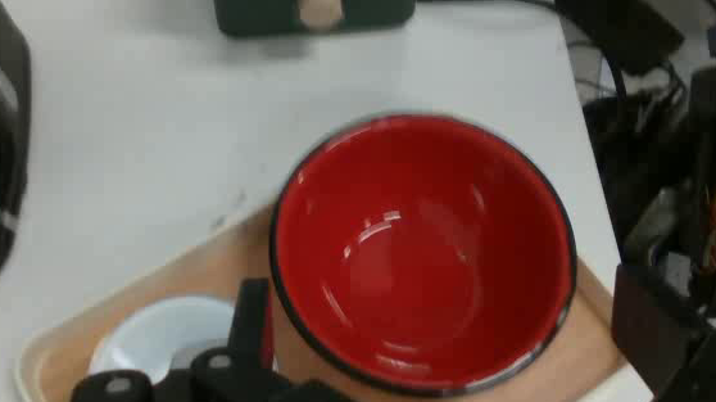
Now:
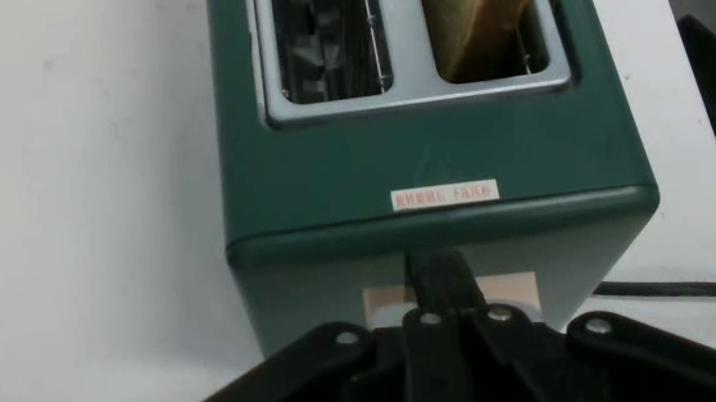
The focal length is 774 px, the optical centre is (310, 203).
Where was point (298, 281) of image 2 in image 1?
out of view
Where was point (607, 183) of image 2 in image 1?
out of view
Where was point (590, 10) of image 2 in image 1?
out of view
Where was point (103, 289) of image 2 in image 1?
out of view
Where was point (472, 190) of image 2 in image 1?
out of view
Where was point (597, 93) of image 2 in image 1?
out of view
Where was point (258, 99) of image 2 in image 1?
out of view
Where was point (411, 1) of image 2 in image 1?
out of view
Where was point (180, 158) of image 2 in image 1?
out of view
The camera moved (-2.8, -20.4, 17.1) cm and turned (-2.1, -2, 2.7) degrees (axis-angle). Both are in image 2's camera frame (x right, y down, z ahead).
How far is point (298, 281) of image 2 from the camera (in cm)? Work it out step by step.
In image 1: out of view, so can't triangulate
Estimated depth ≈ 23.1 cm
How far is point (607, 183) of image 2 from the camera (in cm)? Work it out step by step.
In image 1: out of view, so can't triangulate
Estimated depth ≈ 21.8 cm
